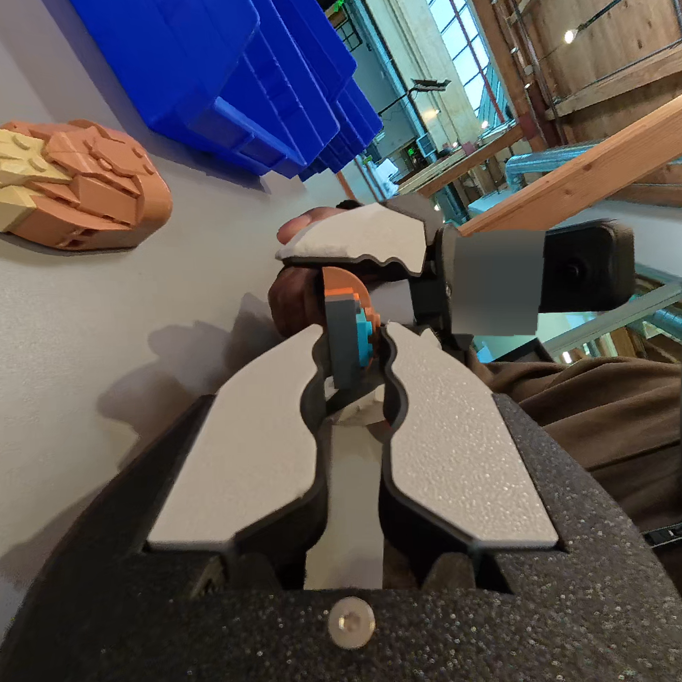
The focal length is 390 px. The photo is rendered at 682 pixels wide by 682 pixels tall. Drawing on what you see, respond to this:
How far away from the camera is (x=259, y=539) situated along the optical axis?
6.5cm

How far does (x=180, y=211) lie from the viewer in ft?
0.856

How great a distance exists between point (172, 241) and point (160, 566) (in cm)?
21.1

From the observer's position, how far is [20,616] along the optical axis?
5.4 centimetres

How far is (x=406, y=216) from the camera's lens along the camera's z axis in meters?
0.183

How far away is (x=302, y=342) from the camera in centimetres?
11.6

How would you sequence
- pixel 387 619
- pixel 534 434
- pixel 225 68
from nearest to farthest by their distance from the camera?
1. pixel 387 619
2. pixel 534 434
3. pixel 225 68

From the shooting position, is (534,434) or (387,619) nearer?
(387,619)

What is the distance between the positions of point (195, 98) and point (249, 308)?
13.6 cm

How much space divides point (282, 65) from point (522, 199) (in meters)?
1.476

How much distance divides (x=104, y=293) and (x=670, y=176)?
503.2 cm

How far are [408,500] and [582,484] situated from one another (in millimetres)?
33

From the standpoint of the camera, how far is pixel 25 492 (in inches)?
4.31

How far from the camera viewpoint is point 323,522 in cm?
7.7

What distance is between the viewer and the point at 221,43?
0.796 feet

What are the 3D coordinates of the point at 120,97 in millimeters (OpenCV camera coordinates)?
(-142, -157, 267)

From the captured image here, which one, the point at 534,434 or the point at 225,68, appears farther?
the point at 225,68

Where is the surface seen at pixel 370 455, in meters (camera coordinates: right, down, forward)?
(0.027, 0.101, 0.336)

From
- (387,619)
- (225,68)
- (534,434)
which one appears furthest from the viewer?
(225,68)

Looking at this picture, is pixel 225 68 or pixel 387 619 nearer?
pixel 387 619

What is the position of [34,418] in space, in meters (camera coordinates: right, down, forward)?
(-0.093, 0.024, 0.121)

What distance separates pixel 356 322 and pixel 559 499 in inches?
3.05

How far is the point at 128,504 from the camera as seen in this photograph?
0.069 m
